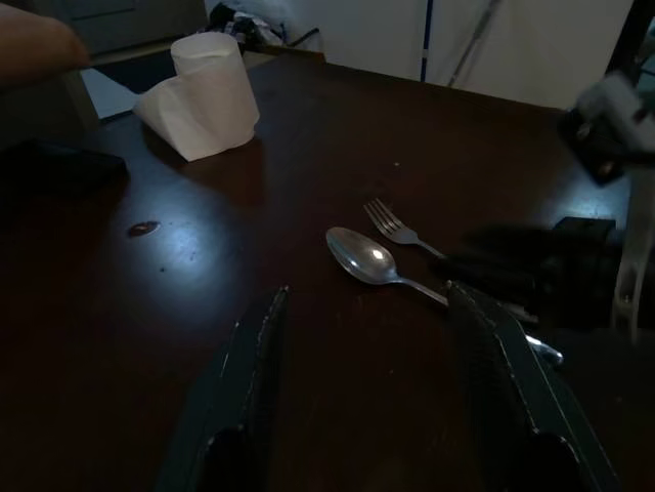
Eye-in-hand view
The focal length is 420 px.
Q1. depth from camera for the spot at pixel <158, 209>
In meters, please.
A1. 0.412 m

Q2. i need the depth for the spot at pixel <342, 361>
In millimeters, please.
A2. 270 mm

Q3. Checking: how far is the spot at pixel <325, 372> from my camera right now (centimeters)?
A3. 26.4 cm

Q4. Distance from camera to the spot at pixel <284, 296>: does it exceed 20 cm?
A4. No

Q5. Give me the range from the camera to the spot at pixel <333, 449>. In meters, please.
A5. 0.228 m

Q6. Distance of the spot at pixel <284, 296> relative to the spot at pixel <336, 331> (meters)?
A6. 0.193 m

